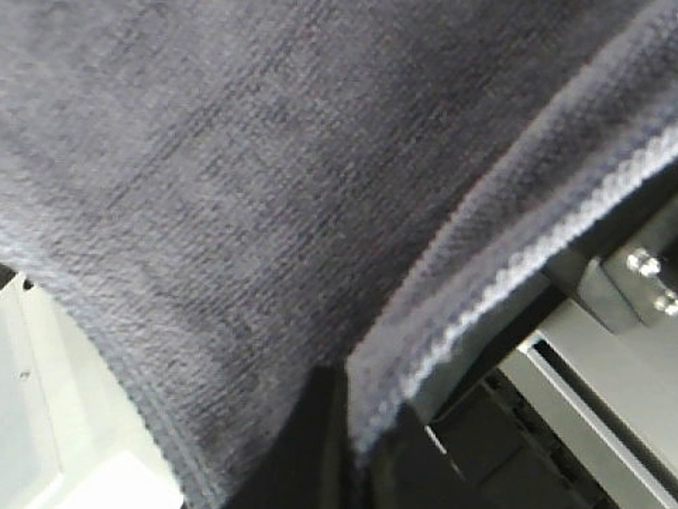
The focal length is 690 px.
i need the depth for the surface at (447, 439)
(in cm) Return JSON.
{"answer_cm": 39.9}
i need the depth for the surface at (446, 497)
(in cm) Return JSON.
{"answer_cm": 7.9}
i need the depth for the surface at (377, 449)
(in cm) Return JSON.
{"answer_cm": 9.0}
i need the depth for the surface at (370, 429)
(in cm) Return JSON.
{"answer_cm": 9.6}
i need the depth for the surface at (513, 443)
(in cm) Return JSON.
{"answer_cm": 38.1}
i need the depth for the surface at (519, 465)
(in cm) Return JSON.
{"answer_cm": 37.8}
